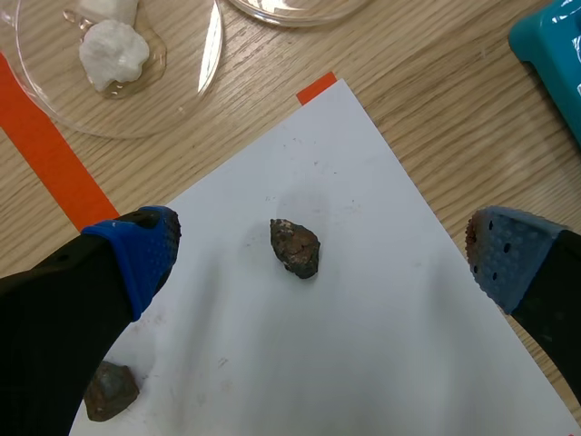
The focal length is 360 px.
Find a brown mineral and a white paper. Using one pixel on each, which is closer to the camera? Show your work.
Brown mineral: at (295, 248), depth: about 14.4 cm
White paper: at (363, 364), depth: about 16.5 cm
Compare the depths: 14.4 < 16.5
Closer to the camera: brown mineral
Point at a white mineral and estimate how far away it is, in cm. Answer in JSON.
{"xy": [113, 47], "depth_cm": 14.2}
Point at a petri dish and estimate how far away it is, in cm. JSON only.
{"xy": [182, 82], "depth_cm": 15.7}
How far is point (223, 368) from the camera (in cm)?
16.5
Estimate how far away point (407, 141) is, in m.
0.160
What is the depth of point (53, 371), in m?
0.066
